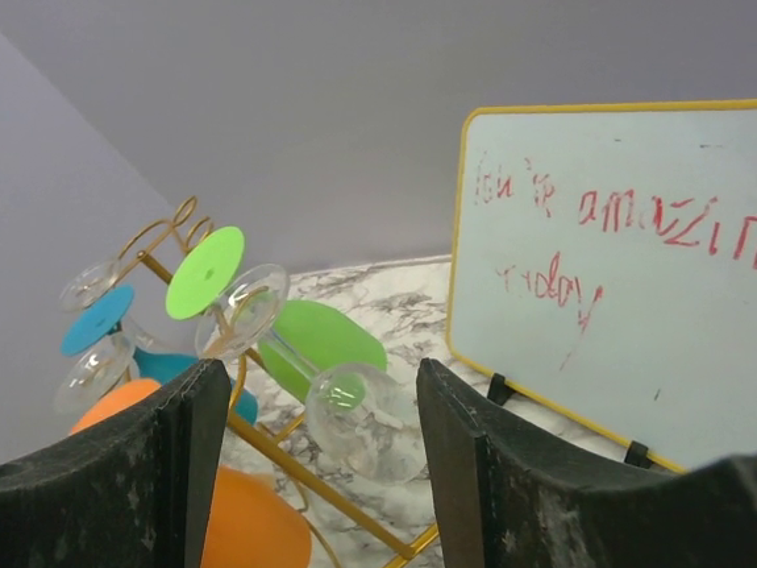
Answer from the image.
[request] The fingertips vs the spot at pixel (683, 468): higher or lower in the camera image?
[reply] Higher.
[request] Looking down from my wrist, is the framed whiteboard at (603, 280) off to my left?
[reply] No.
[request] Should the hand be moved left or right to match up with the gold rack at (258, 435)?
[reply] Left.
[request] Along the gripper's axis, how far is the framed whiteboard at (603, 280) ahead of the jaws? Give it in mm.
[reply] Around 217mm.
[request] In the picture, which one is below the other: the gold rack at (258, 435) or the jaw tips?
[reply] The gold rack at (258, 435).
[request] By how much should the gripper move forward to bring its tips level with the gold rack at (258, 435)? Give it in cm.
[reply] Around 6.8cm.
